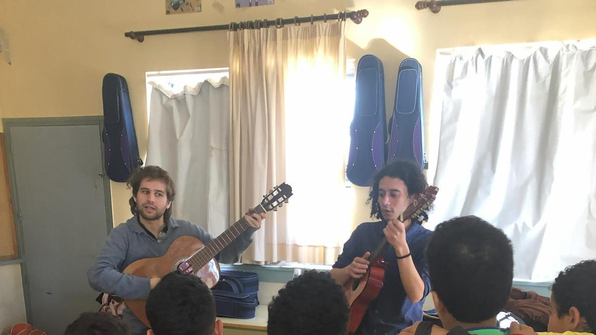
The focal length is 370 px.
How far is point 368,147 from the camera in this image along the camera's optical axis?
7.09 feet

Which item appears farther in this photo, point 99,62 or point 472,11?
point 99,62

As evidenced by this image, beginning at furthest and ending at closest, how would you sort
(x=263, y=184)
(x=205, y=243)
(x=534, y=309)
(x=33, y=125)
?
(x=33, y=125) > (x=263, y=184) > (x=205, y=243) > (x=534, y=309)

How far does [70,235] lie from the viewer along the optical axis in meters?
2.79

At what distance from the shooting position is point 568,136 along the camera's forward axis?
6.63 feet

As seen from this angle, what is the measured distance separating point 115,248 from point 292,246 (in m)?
1.06

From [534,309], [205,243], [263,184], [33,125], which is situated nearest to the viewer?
[534,309]

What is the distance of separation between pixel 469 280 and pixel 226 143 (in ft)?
6.27

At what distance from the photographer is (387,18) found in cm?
224

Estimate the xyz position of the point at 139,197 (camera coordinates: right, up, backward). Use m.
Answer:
(-0.80, -0.15, -1.86)

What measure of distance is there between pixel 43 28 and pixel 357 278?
2864 mm

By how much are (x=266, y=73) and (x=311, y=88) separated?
301mm

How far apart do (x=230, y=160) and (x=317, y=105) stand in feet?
2.18

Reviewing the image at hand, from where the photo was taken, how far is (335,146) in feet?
7.48

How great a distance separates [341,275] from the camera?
1549 millimetres

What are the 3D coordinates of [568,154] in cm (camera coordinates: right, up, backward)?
(149, 7, -203)

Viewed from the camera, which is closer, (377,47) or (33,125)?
(377,47)

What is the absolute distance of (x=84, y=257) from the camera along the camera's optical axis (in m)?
2.79

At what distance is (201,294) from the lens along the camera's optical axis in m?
1.08

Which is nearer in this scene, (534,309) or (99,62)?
(534,309)

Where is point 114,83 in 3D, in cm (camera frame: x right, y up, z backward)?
(-123, 57, -249)

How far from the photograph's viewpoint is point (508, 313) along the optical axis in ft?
5.22

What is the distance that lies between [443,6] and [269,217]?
5.37 feet
